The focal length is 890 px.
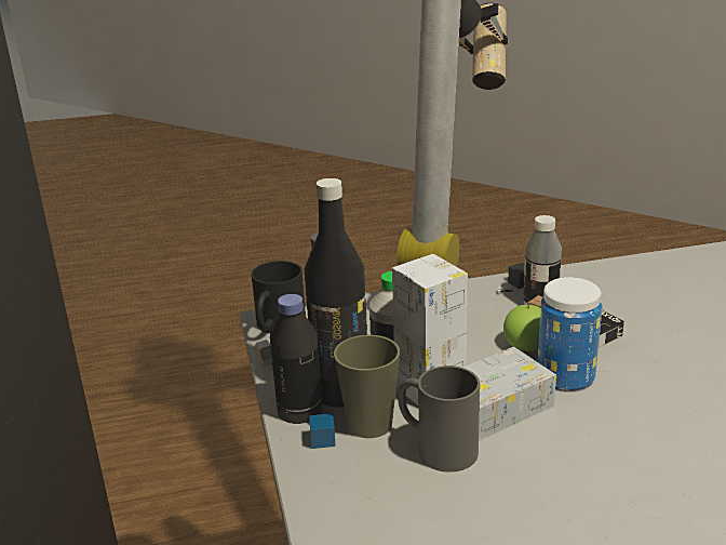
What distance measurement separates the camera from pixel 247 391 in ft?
9.10

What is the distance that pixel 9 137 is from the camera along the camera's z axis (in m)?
1.10

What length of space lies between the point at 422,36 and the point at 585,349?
18.59 inches

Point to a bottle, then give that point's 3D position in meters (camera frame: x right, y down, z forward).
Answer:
(541, 258), at (0.267, -0.020, 1.319)

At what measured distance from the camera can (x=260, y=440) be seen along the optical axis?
8.376ft

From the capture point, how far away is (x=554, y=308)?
44.84 inches

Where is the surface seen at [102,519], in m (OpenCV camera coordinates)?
(-0.413, 0.392, 1.425)

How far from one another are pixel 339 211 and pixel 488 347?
1.148 ft

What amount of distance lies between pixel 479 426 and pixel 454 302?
15.6 cm

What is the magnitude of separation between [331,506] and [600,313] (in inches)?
16.77

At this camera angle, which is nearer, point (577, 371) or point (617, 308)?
point (577, 371)

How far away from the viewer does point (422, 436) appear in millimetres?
1046

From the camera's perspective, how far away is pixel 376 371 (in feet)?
3.46

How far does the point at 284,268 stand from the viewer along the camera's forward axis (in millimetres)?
1375

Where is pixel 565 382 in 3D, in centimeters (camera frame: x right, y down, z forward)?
(26.9, 14.6, 117.1)

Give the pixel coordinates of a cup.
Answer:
[367,385]

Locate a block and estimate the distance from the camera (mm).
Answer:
(516,275), 1433 mm

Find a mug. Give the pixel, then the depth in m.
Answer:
(274,291), 1.311 m

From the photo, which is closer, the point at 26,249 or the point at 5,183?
the point at 5,183

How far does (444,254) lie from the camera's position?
1266 mm

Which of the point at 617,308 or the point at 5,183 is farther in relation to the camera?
the point at 617,308
